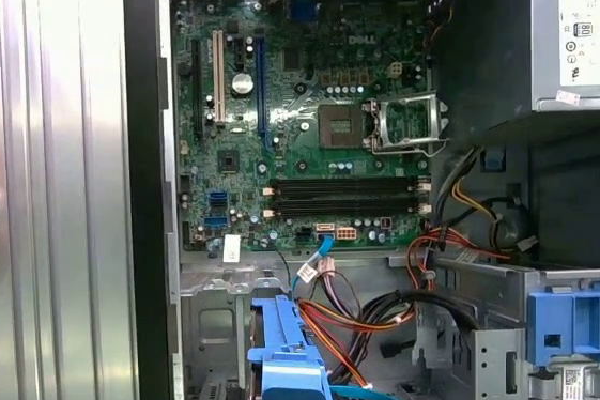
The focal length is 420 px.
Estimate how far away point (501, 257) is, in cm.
37.7
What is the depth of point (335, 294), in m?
0.406
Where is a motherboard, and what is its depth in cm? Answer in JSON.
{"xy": [280, 82], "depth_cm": 41.4}
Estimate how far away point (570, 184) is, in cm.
37.4
